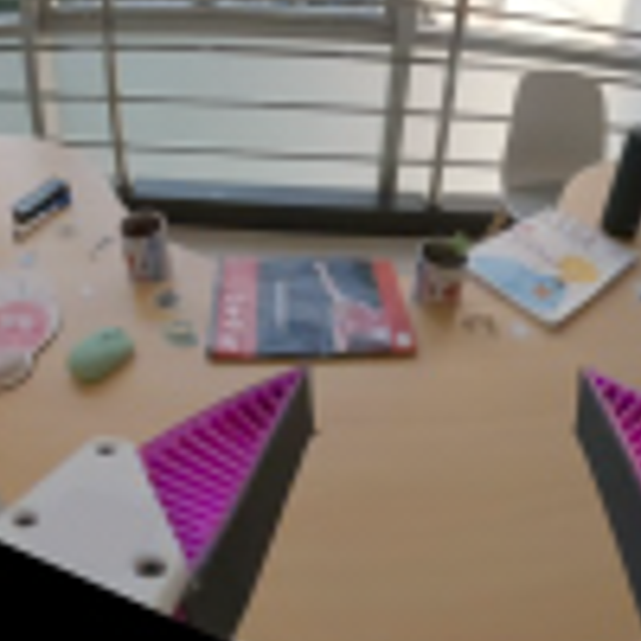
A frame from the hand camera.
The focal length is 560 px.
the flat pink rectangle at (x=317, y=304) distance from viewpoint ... 81.3 centimeters
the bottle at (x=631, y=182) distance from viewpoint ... 88.3 centimeters
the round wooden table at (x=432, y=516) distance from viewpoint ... 57.2 centimeters
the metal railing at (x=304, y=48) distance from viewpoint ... 186.7 centimeters
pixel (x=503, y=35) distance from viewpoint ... 179.2 centimeters
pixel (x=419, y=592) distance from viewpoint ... 50.7 centimeters
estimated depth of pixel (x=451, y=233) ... 223.1 centimeters
